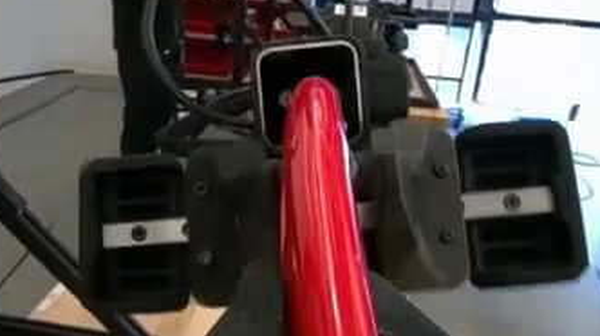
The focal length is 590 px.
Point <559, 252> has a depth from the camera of 219 mm.
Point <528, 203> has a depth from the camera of 225 mm.
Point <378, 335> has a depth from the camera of 76 mm.
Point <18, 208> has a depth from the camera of 542 mm.
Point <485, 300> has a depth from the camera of 2374 mm.
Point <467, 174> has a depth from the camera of 230 mm.
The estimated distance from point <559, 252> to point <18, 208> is 484 mm.
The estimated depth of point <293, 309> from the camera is 84 mm.
